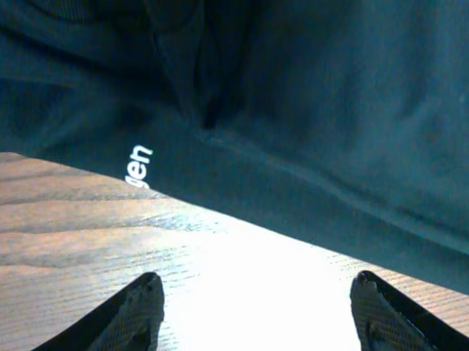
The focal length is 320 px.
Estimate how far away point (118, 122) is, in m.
0.153
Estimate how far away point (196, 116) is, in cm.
15.5
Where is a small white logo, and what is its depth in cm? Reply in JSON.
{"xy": [137, 171], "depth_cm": 15.8}
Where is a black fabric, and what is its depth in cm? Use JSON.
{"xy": [352, 121], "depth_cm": 17.1}
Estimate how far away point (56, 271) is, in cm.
16.5
